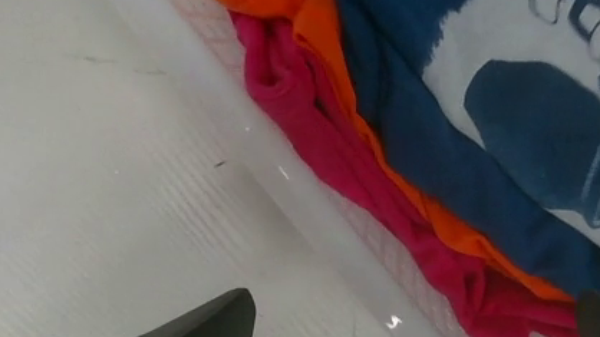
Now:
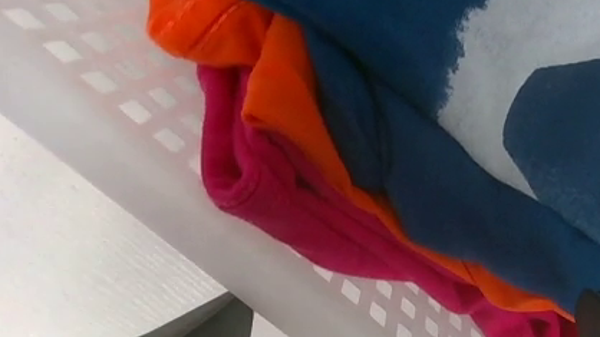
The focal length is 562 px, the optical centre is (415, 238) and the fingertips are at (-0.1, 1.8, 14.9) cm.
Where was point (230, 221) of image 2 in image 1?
[259, 121]
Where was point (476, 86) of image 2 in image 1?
[450, 60]
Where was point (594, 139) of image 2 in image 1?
[526, 115]
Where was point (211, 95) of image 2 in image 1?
[253, 35]
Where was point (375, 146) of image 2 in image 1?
[376, 83]
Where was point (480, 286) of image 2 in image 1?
[431, 220]
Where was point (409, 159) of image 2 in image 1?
[399, 98]
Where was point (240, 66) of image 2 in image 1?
[278, 18]
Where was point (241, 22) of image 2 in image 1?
out of view
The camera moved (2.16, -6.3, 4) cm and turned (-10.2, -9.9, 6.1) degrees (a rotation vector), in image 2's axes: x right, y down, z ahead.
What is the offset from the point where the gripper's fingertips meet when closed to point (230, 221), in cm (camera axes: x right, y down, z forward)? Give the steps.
Match in image 1: (259, 121)
Lens distortion: small
Without the rotation = (259, 121) rotated by (10.2, 9.9, -6.1) degrees = (338, 30)
Shift in y = 30 - 221 = -191 px
Pixels from centre = 30 - 238 = -208 px
Depth = (focal length × move down - pixels from centre × move ahead) / shift = (562 × (-6.3) - (-208) × 4) / (-191) = (-3540.6 - (-832)) / (-191) = -2708.6 / (-191) = 14.2 cm
Right of the camera = (x - centre x) × depth / focal length = (230 - 415) × 14.2 / 562 = -4.7 cm
Down from the camera = (y - centre y) × depth / focal length = (221 - 238) × 14.2 / 562 = -0.4 cm
Offset = (right, down, depth) - fingertips = (-4.7, -0.4, 14.2) - (-0.1, 1.8, 14.9) = (-4.6, -2.2, -0.7) cm
Between the fingers? no
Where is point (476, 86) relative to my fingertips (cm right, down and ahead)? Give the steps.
Match in image 1: (450, 60)
Lens distortion: small
Without the rotation = (450, 60) rotated by (10.2, 9.9, -6.1) degrees = (529, -73)
Shift in y = -73 - 86 = -159 px
Pixels from centre = -73 - 238 = -311 px
Depth = (focal length × move down - pixels from centre × move ahead) / shift = (562 × (-6.3) - (-311) × 4) / (-159) = (-3540.6 - (-1244)) / (-159) = -2296.6 / (-159) = 14.4 cm
Right of the camera = (x - centre x) × depth / focal length = (476 - 415) × 14.4 / 562 = 1.6 cm
Down from the camera = (y - centre y) × depth / focal length = (86 - 238) × 14.4 / 562 = -3.9 cm
Offset = (right, down, depth) - fingertips = (1.6, -3.9, 14.4) - (-0.1, 1.8, 14.9) = (1.7, -5.7, -0.5) cm
Between the fingers? no
